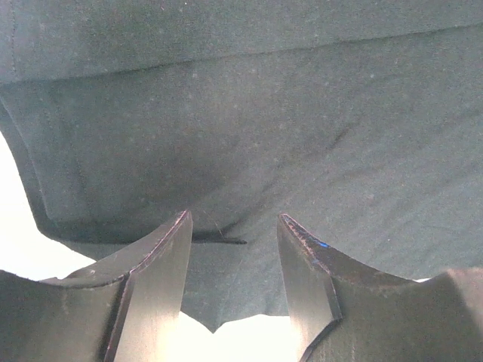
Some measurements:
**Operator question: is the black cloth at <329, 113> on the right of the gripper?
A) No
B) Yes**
B)

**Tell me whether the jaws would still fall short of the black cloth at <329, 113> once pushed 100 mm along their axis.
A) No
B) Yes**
A)

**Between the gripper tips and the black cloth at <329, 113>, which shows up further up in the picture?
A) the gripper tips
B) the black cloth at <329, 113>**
B)

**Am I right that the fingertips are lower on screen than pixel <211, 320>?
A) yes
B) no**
B)

